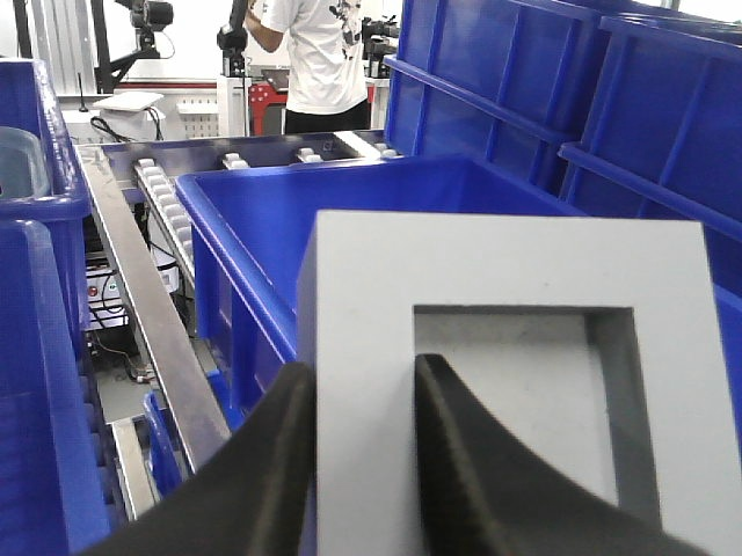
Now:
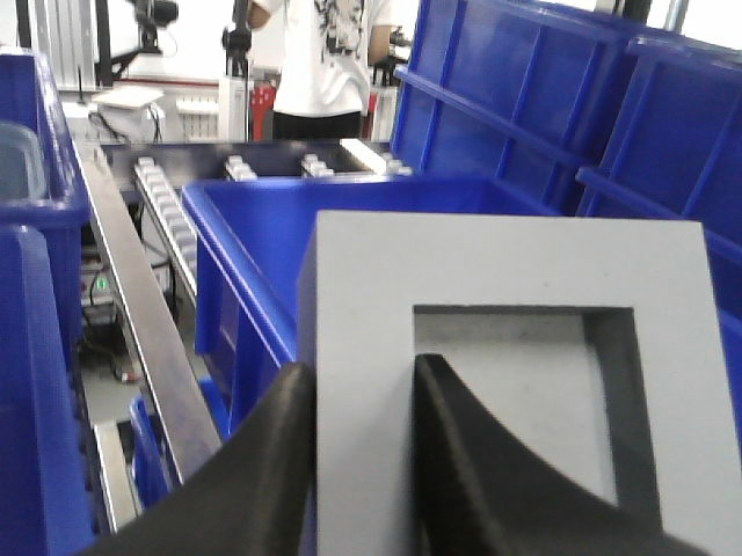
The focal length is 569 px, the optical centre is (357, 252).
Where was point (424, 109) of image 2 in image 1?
[415, 96]
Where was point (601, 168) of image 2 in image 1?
[582, 143]
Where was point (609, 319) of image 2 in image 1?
moved
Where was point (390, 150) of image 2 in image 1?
[383, 138]
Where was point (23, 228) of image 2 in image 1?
[29, 222]
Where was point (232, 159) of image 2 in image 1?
[229, 155]
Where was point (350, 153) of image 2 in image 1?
[344, 142]
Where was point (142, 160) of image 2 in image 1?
[142, 160]
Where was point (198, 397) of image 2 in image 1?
[201, 375]
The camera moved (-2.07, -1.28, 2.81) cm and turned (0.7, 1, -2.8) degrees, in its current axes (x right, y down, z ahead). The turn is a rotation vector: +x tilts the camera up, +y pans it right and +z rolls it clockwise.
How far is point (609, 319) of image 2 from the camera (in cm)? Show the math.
Same point in image 1: it moved, so can't triangulate
Depth ≈ 13.2 cm
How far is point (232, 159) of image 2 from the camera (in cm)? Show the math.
Same point in image 1: (229, 155)
Lens distortion: small
Without the rotation = (229, 155) rotated by (-0.7, -1, 2.8) degrees = (224, 155)
Disparity in x = 224 − 232 = -8 px, too small to triangulate
Depth ≈ 102.1 cm
